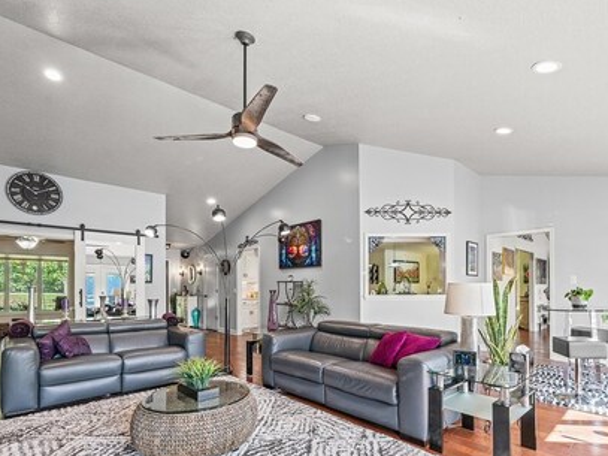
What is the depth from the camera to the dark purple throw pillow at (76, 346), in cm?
392.9
